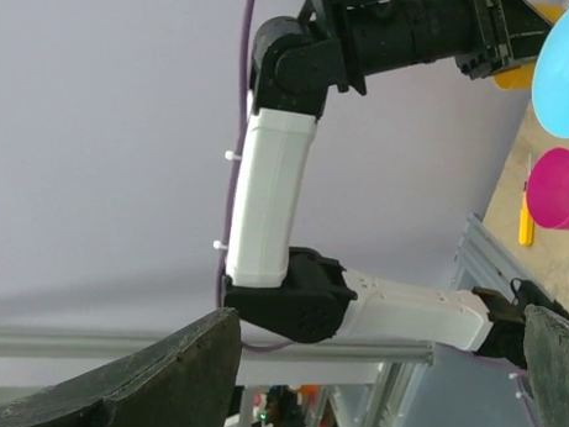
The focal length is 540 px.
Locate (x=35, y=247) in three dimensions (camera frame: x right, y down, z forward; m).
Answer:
(-0.351, 0.050, 0.846)

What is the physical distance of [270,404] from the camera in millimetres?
1875

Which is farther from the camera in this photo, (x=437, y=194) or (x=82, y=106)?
(x=437, y=194)

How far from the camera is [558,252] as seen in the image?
0.702 m

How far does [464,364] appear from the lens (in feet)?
2.962

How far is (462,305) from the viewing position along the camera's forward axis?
2.031ft

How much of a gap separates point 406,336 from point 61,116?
1.744ft

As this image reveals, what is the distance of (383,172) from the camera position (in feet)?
2.831

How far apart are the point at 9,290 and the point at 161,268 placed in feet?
0.695

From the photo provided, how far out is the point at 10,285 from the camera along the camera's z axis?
867mm

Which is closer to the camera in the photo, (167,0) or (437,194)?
(167,0)

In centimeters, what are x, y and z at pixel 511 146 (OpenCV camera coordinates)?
(39.0, -11.7, 87.3)

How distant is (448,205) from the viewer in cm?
90.9

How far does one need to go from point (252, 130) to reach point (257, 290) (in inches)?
6.20

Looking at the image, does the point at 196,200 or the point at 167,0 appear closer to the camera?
the point at 167,0

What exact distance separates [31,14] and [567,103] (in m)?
0.659

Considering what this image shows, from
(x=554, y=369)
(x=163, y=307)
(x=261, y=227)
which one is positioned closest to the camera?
(x=554, y=369)

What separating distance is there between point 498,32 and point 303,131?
0.185m

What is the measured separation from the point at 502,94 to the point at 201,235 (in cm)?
53.1

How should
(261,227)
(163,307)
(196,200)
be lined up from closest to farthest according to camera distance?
(261,227) < (196,200) < (163,307)

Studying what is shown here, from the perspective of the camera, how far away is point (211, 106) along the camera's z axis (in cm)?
78.6

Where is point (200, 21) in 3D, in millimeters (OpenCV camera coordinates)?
(-105, -250, 734)

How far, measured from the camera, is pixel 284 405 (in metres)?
1.879
